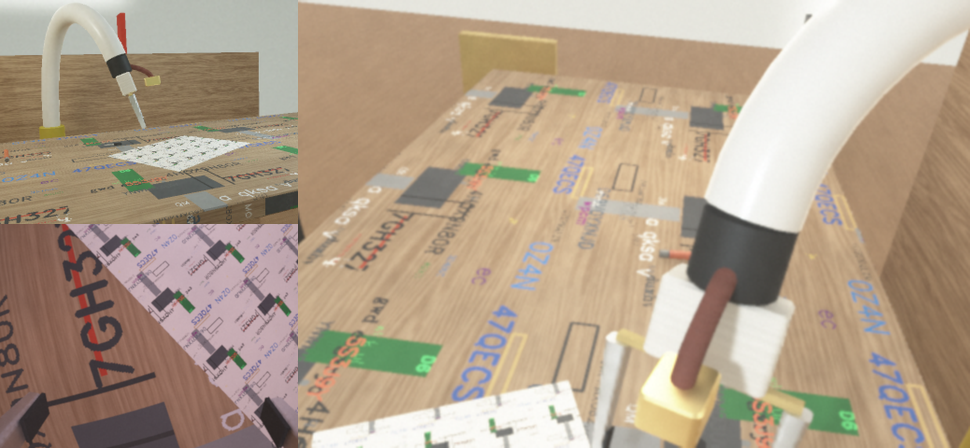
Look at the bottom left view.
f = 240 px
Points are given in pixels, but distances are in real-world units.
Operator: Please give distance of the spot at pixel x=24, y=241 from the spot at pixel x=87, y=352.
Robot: ~9.6 cm.
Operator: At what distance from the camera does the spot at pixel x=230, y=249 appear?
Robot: ~15.6 cm.
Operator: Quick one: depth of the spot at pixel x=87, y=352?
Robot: ~15.4 cm.
